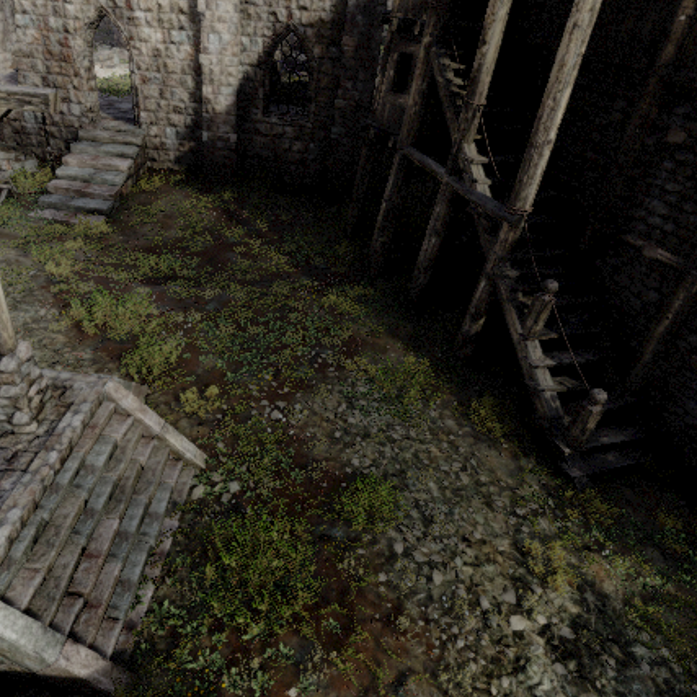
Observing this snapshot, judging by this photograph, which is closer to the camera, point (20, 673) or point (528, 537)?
point (20, 673)

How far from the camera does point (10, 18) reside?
25.8 meters

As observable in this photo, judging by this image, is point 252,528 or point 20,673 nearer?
point 20,673

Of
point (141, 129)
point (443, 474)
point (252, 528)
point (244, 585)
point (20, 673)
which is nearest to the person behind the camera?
point (20, 673)

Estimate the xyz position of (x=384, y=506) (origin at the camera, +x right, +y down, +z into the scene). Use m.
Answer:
(0.55, 2.57, 8.71)

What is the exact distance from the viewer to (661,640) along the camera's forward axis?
8.01 meters

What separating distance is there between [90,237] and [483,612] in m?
15.3

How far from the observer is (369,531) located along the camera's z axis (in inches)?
345

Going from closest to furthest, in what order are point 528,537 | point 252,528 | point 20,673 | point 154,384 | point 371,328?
point 20,673 → point 252,528 → point 528,537 → point 154,384 → point 371,328

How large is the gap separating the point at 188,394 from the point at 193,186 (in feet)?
39.7

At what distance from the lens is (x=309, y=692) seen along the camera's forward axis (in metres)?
6.71

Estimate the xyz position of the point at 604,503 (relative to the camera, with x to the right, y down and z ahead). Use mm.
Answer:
(4567, 2771, 9960)

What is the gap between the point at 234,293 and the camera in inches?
555

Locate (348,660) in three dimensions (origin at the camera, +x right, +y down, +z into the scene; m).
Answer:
(-0.03, 4.13, 7.11)

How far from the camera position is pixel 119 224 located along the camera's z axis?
1734cm

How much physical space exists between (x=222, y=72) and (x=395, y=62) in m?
7.40

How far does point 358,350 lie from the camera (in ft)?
42.3

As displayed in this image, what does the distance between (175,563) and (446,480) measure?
16.2 feet

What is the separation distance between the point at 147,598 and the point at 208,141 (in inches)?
676

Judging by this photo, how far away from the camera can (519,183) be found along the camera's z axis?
34.4 feet

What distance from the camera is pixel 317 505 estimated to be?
9.02 metres

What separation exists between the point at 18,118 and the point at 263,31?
1048 cm

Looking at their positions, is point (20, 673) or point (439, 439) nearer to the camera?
point (20, 673)
